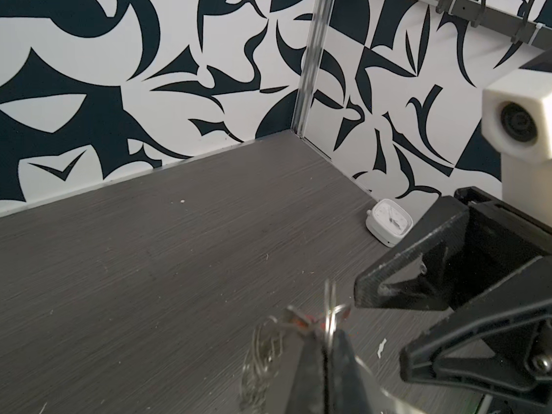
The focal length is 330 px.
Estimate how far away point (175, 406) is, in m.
0.41
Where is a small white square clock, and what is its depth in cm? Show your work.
Position in the image: (388, 222)
Endpoints: (374, 235), (402, 207)
Apparent span = √((402 - 374)² + (235 - 207)²) = 40 px
Actual span ≈ 9.4 cm
Depth = focal length × actual span / apparent span = 330 × 9.4 / 40 = 77.5 cm
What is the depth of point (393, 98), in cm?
80.2
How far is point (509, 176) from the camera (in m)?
0.18
